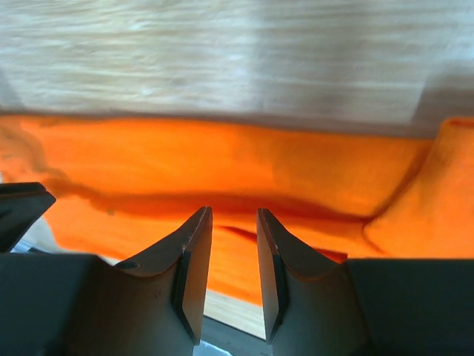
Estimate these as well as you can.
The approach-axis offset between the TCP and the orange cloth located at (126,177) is 2.6 inches.
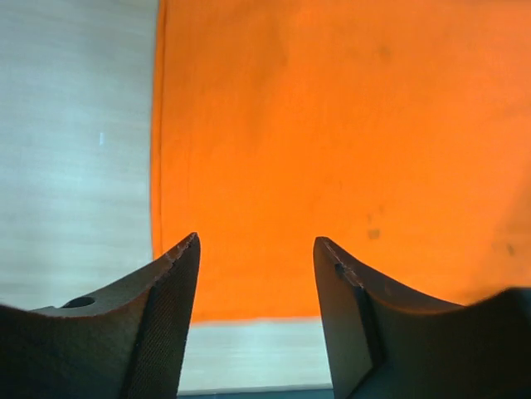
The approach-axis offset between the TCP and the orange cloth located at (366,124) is 5.7 inches.
